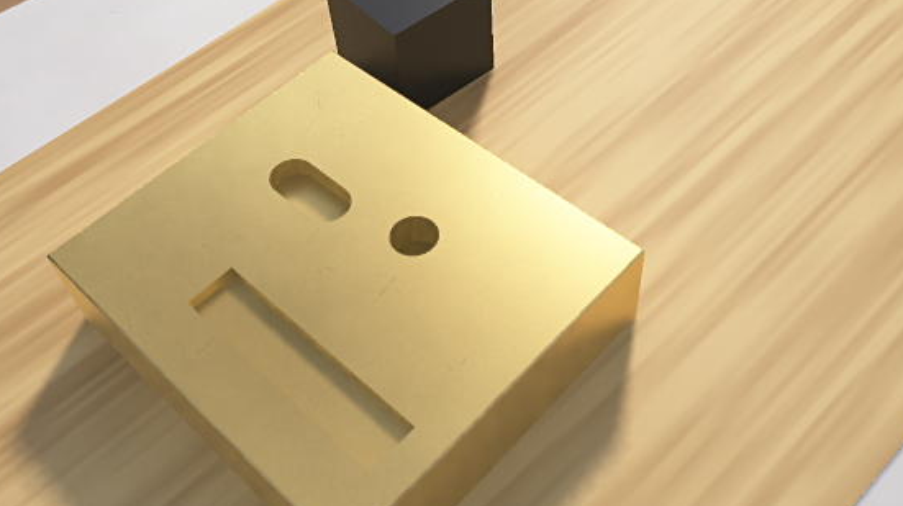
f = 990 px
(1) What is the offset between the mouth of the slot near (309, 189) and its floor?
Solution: Roughly 0.6 cm
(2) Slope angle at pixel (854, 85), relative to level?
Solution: Roughly 0 deg
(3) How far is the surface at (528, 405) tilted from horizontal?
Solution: Roughly 90 deg
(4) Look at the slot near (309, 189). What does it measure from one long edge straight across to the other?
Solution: Roughly 1.1 cm
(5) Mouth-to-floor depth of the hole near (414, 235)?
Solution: Roughly 0.9 cm
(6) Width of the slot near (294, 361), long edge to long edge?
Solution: Roughly 1.2 cm
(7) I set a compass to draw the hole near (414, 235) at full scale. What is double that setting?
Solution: Roughly 1.1 cm
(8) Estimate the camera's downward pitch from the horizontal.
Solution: Roughly 54 deg
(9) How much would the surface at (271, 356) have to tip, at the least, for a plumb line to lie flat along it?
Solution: Roughly 90 deg
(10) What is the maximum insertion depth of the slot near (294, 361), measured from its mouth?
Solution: Roughly 0.3 cm
